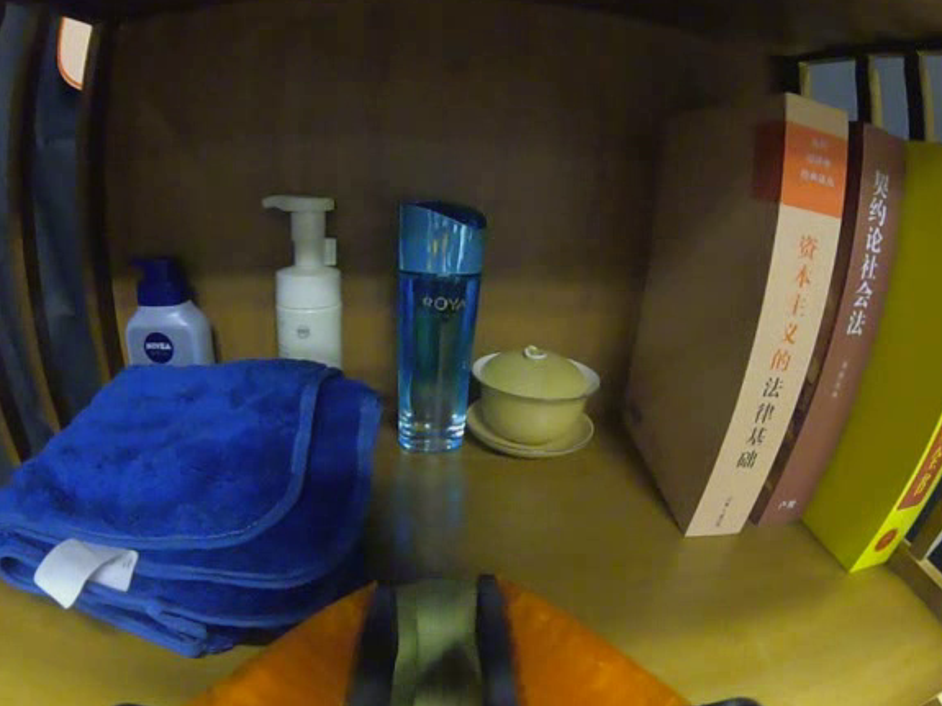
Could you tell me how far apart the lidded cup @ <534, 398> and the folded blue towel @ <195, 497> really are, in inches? 8.3 in or so.
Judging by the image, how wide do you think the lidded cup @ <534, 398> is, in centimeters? About 7.1 cm across.
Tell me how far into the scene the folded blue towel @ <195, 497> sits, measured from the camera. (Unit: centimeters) Close to 20.2 cm.
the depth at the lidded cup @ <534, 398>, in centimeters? Somewhere near 32.9 cm.
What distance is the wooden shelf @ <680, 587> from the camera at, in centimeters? 23.9 cm or so.
